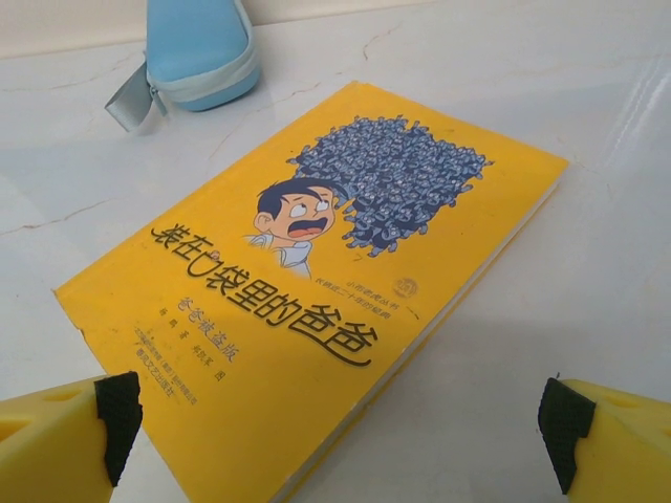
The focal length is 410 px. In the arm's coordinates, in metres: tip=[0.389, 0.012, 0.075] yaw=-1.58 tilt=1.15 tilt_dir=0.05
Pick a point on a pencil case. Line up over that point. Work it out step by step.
Pencil case: pixel (199, 47)
Going straight down, the gripper lands at: (358, 460)
Gap right in the picture ≈ -0.096 m
Gap up in the picture ≈ 0.241 m
Picture right, in the arm's axes = (cos(yaw), sin(yaw)) = (cos(-1.58), sin(-1.58)) = (-0.009, -1.000)
Picture up, in the arm's axes = (-sin(yaw), cos(yaw)) = (1.000, -0.009)
Move = gap right × picture right + gap up × picture up = -0.096 × (-0.009, -1.000) + 0.241 × (1.000, -0.009) = (0.242, 0.094) m
Target = tip + move = (0.389, 0.012) + (0.242, 0.094) = (0.631, 0.106) m
Length of the move = √(0.242² + 0.094²) = 0.260 m
Lined up to begin with (within 0.02 m)? 0.260 ≥ 0.02, so no
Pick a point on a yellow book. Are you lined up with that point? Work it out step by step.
Yellow book: pixel (315, 283)
Going straight down, the gripper lands at: (358, 460)
Gap right in the picture ≈ -0.016 m
Gap up in the picture ≈ 0.066 m
Picture right, in the arm's axes = (cos(yaw), sin(yaw)) = (cos(-1.58), sin(-1.58)) = (-0.009, -1.000)
Picture up, in the arm's axes = (-sin(yaw), cos(yaw)) = (1.000, -0.009)
Move = gap right × picture right + gap up × picture up = -0.016 × (-0.009, -1.000) + 0.066 × (1.000, -0.009) = (0.066, 0.015) m
Target = tip + move = (0.389, 0.012) + (0.066, 0.015) = (0.455, 0.027) m
Length of the move = √(0.066² + 0.015²) = 0.068 m
Lined up (within 0.02 m)? 0.068 ≥ 0.02, so no
